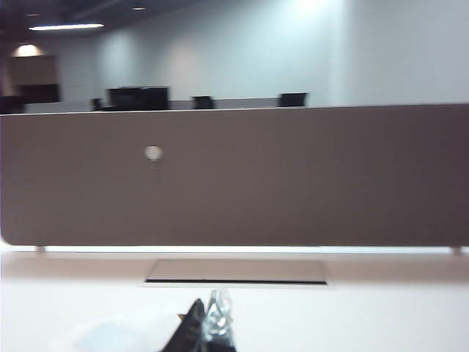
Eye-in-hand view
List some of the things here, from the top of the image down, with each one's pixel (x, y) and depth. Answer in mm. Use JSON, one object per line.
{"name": "black monitor", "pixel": [123, 97], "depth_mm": 2973}
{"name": "white round push pin", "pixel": [154, 154], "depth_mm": 745}
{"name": "grey desk divider panel", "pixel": [374, 175], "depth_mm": 718}

